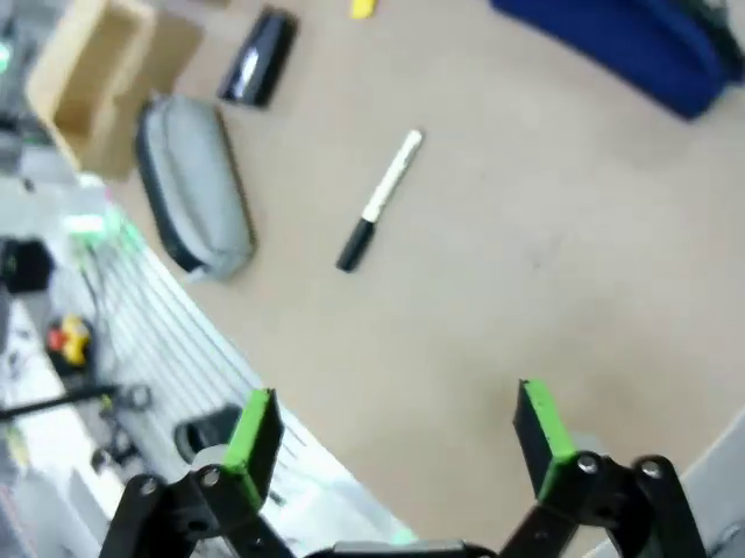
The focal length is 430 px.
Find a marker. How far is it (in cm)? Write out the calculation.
Position in the image: (382, 201)
Opposite edges: (343, 270), (416, 129)
Size in the image = √((416 − 343)² + (270 − 129)²) = 159 px
Actual size ≈ 13.6 cm
Distance = focal length × actual size / size in the image = 430 × 13.6 / 159 = 36.8 cm
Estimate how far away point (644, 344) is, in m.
0.28
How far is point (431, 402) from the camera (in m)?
0.35
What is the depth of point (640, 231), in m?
0.28
